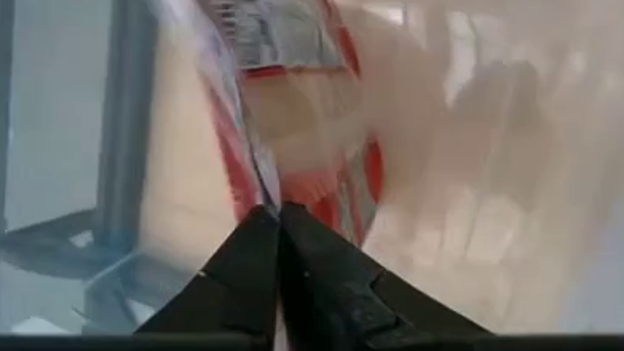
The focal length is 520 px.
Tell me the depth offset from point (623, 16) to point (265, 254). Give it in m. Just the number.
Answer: -0.136
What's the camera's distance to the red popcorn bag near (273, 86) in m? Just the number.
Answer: 0.115
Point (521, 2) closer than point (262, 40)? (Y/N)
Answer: N.
